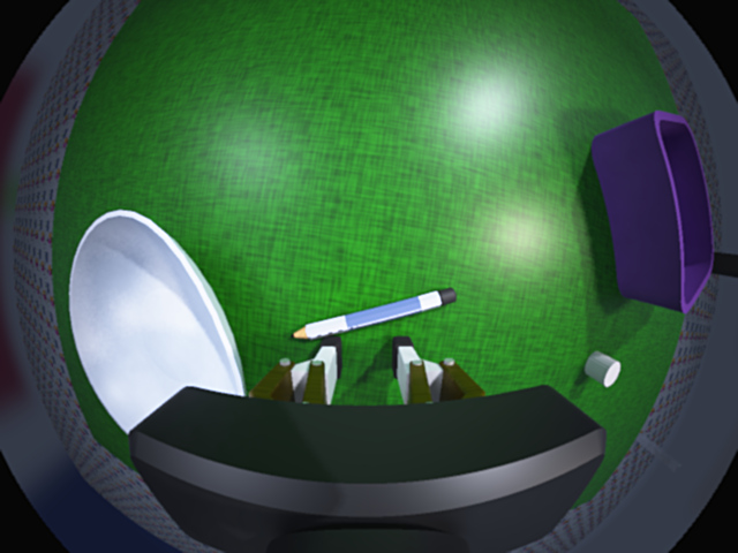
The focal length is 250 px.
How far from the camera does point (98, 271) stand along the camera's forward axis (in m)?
0.11

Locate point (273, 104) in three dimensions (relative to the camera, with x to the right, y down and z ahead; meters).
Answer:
(-0.063, -0.114, 0.133)

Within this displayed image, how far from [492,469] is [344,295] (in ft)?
0.41

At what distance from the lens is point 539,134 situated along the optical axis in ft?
0.45

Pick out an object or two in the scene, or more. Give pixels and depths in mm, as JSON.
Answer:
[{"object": "pencil", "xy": [377, 315], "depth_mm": 141}, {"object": "cap", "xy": [602, 368], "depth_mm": 138}, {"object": "bowl", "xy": [147, 319], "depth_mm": 146}]

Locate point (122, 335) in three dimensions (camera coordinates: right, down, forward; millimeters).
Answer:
(-211, 51, 140)

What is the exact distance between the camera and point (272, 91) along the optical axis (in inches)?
5.18

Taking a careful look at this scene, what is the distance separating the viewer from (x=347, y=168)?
0.14 metres

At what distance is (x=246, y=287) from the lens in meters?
0.15

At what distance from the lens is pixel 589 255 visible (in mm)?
147

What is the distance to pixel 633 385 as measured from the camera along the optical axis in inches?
6.56

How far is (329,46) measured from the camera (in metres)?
0.13
